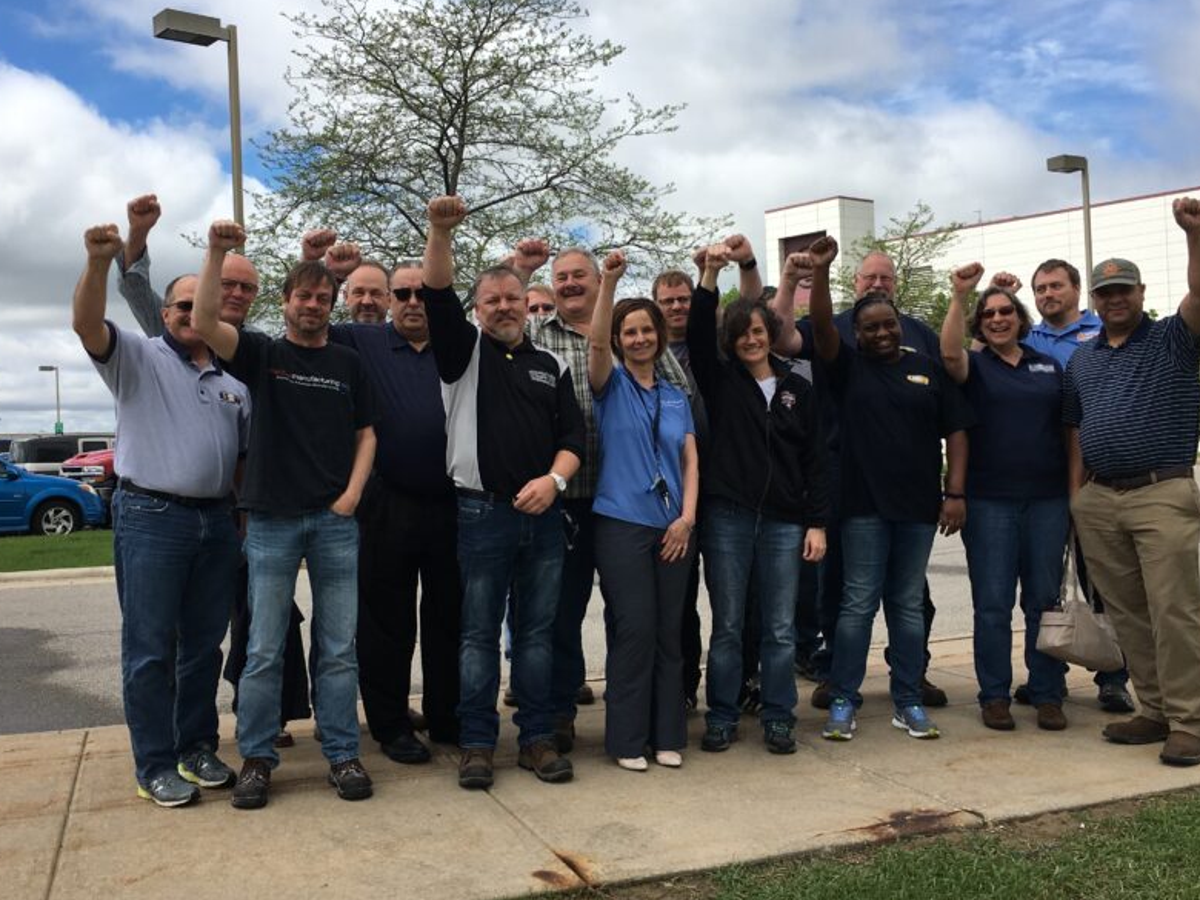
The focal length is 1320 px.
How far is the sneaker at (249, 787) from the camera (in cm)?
449.1
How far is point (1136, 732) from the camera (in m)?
4.721
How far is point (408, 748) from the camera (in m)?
4.845
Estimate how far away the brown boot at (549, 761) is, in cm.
463.0
